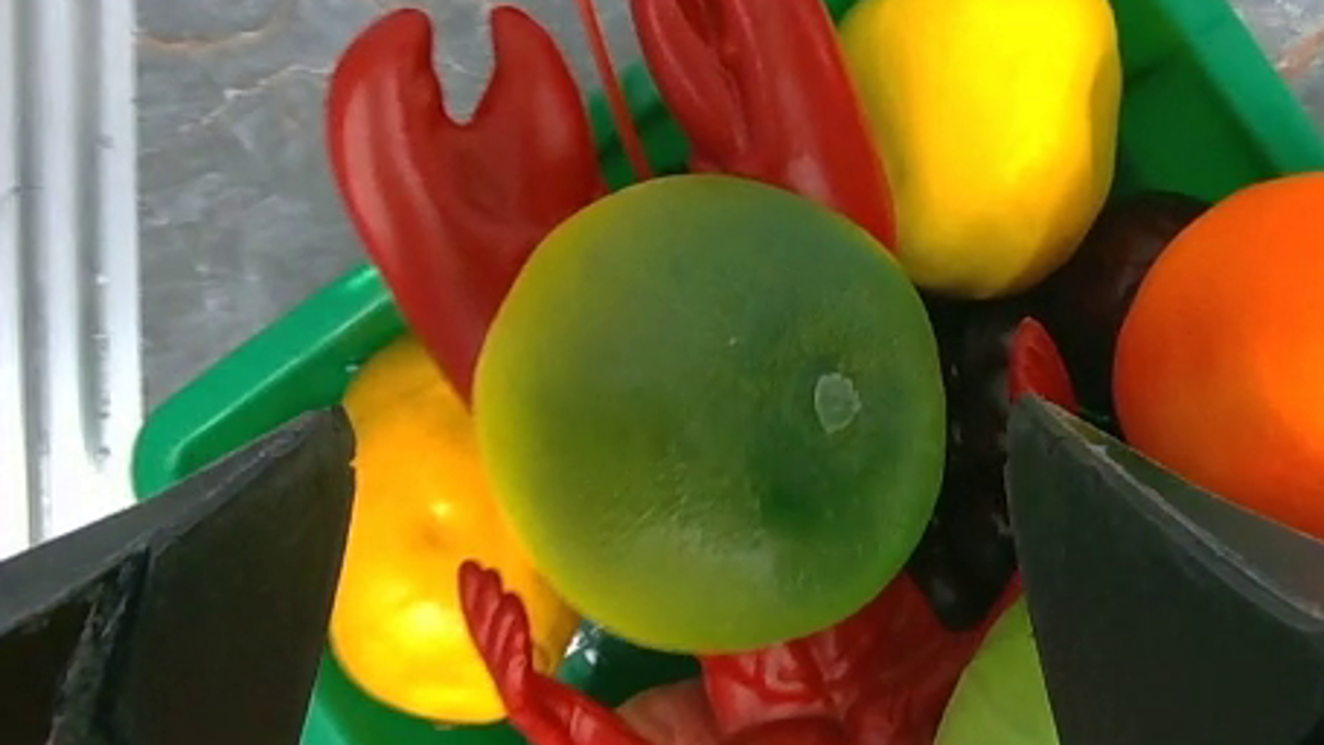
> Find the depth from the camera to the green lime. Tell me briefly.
Close to 153mm.
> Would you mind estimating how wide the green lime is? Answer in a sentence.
My estimate is 69mm.
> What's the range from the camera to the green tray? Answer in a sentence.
It's 238mm away.
